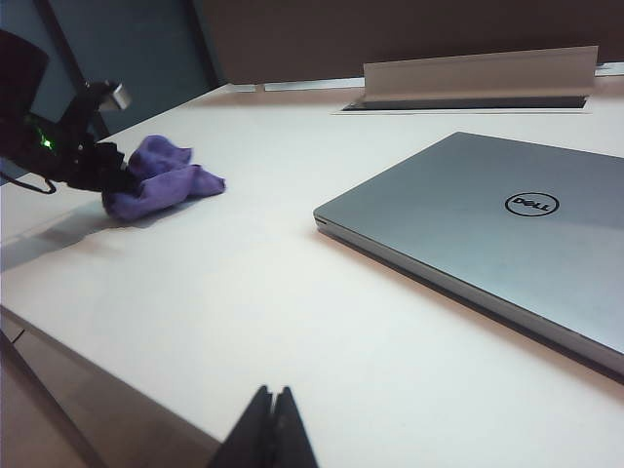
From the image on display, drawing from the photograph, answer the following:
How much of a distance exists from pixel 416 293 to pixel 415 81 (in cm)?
54.0

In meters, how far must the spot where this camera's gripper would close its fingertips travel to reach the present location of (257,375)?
0.214

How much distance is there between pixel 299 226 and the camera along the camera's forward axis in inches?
18.20

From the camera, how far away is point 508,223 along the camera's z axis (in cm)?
35.0

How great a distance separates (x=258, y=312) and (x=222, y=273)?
0.253 ft

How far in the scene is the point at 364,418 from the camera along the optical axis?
255mm

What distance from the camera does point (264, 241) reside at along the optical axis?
45.2 centimetres

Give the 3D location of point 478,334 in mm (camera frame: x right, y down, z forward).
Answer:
(104, 67, 289)

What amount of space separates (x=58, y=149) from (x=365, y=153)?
1.188ft

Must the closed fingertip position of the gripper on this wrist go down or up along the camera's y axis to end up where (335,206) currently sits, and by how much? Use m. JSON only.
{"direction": "up", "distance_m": 0.063}

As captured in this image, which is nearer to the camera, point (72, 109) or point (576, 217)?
point (576, 217)

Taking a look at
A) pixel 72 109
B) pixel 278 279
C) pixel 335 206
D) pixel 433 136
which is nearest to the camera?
pixel 278 279

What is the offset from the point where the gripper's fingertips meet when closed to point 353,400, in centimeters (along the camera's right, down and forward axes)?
(3.0, 6.3, 17.1)

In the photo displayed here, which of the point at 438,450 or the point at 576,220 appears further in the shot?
the point at 576,220

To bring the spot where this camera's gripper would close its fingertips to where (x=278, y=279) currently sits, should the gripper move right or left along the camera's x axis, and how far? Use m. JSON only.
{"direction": "left", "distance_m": 0.026}

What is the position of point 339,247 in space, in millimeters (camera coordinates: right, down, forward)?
(21, 14, 413)

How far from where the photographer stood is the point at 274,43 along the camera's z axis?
94.0cm

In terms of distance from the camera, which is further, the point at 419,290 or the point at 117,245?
the point at 117,245

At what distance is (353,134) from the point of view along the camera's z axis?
0.670 m

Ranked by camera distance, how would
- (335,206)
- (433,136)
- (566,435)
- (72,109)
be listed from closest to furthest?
(566,435), (335,206), (72,109), (433,136)

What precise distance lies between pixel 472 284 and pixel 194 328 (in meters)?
0.215

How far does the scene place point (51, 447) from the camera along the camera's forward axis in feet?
3.863

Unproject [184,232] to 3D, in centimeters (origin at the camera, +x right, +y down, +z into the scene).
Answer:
(-15.1, 0.0, 50.6)

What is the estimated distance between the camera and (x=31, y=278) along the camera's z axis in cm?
49.0

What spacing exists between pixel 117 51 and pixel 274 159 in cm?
186.5

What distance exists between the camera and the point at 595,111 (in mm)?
550

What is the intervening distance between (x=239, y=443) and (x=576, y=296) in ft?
0.845
